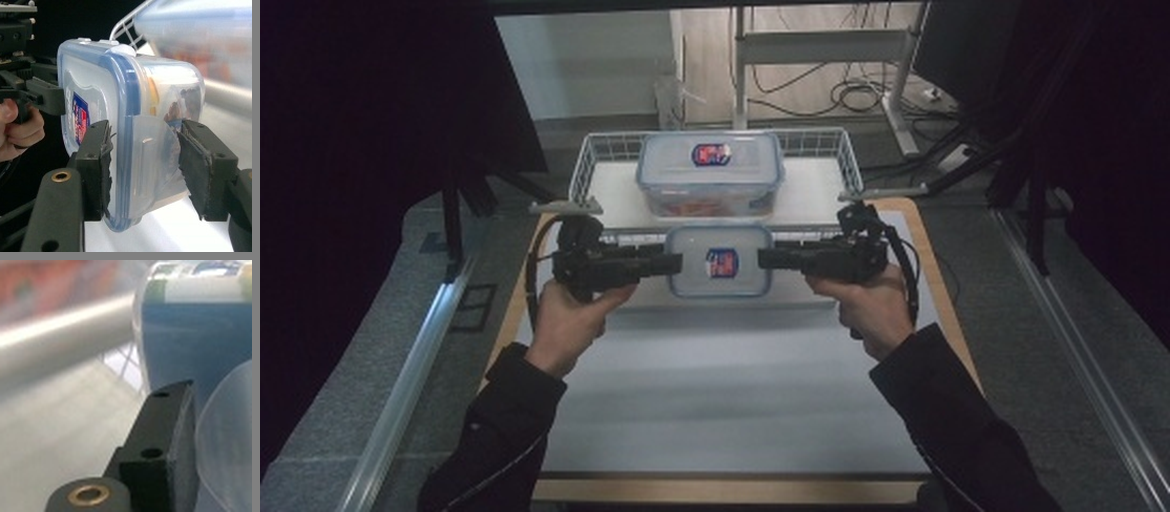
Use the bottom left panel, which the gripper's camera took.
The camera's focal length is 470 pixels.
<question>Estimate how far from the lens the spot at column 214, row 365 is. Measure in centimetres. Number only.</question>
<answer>12.4</answer>
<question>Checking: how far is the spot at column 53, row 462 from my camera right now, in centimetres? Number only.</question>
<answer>38.6</answer>
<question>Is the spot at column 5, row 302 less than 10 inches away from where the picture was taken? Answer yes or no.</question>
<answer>yes</answer>
